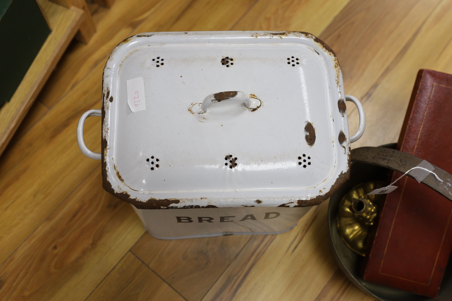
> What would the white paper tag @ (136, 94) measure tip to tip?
around 47 millimeters
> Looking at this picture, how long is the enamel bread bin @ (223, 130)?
around 404 millimeters
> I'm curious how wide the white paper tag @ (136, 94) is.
around 24 millimeters
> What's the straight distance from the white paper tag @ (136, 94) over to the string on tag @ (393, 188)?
around 409 millimeters
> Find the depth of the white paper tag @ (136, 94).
around 629 millimeters
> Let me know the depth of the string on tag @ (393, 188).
around 673 millimeters
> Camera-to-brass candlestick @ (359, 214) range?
around 756 millimeters
